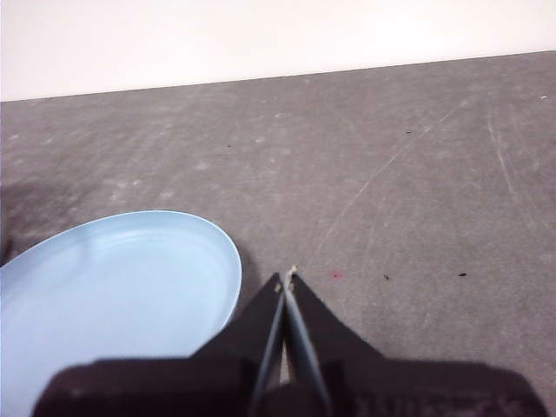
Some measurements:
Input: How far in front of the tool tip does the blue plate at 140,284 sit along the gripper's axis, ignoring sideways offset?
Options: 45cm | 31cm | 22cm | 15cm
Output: 15cm
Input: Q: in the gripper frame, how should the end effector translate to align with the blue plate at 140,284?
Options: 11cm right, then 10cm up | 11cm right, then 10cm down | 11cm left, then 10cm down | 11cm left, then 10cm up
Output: 11cm left, then 10cm down
